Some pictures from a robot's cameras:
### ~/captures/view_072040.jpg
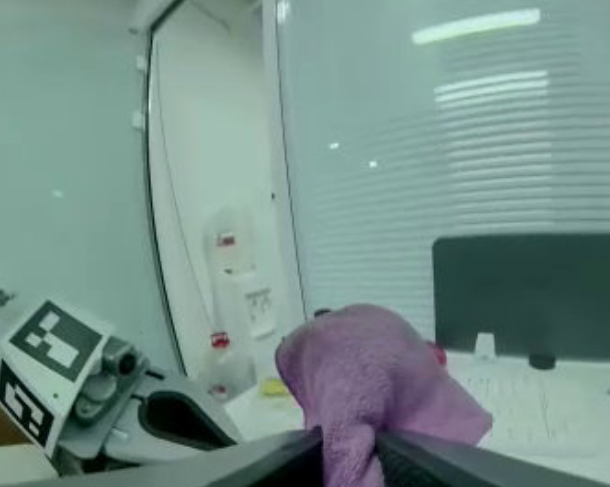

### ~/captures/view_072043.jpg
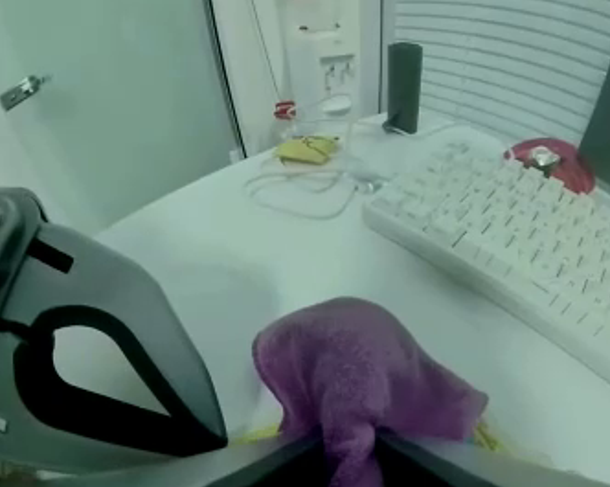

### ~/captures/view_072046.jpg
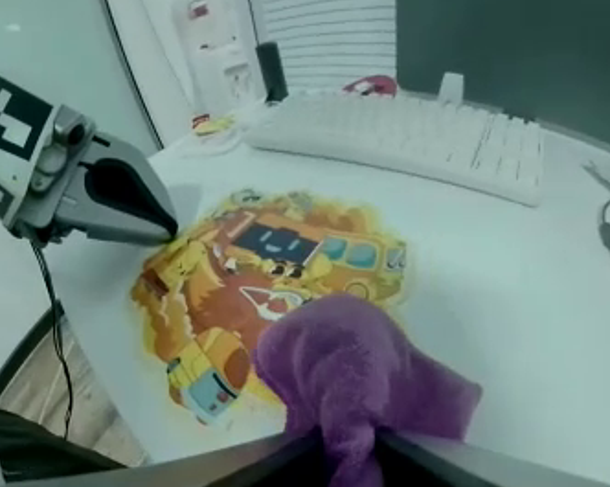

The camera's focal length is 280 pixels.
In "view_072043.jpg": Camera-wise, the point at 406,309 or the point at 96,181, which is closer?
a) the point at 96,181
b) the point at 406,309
b
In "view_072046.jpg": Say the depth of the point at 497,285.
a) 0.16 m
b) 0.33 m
a
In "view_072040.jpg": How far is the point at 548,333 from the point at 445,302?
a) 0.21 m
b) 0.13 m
a
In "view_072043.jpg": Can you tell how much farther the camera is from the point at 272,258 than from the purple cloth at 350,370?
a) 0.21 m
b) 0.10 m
b
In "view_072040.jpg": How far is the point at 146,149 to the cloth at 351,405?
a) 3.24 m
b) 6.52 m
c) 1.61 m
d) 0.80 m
c
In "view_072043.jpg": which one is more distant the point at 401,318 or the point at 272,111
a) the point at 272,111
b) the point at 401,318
a
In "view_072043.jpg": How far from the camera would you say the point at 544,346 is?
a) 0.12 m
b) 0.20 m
a
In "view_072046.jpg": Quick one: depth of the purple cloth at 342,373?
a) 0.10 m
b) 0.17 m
a
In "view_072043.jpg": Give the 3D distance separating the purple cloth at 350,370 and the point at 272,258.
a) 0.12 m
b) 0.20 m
a
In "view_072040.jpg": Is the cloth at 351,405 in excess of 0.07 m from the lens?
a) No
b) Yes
b
